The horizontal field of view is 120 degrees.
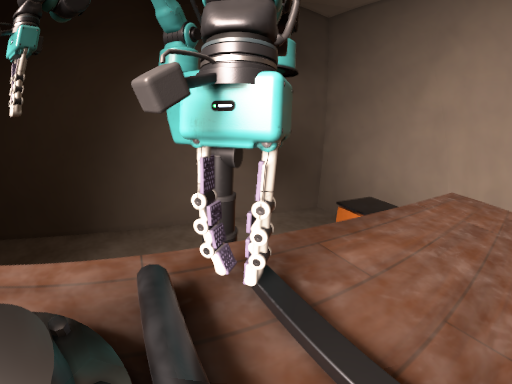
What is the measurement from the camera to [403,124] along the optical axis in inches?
81.30

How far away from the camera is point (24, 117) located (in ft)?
4.838

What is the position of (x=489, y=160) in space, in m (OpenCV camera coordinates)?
(1.883, -0.254, 1.324)

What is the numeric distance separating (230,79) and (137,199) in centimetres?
238.6

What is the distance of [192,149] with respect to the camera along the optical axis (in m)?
2.376

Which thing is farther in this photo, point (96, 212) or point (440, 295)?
point (96, 212)

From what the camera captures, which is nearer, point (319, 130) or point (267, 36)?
point (267, 36)

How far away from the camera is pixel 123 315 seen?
168 mm

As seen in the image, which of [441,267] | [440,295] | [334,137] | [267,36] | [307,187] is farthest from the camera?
[307,187]

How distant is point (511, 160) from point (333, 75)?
91.22 inches

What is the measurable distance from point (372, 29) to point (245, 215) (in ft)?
8.771

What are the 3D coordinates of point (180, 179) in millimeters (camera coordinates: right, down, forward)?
(-764, -126, 2397)

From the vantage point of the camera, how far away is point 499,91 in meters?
1.131

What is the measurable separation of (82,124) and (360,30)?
3.160 metres

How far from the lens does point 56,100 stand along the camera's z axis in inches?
63.30

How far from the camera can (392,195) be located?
2.273m

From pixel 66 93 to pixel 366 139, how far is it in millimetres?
3114

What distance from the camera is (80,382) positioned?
0.254 feet

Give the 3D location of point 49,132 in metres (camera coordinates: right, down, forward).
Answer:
(-1.909, -0.550, 1.650)

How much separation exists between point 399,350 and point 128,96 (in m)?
2.439

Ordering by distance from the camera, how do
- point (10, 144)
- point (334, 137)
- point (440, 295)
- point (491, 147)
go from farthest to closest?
point (334, 137) → point (10, 144) → point (491, 147) → point (440, 295)

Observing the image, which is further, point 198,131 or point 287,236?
point 287,236

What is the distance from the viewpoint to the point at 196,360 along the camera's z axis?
11.5 cm
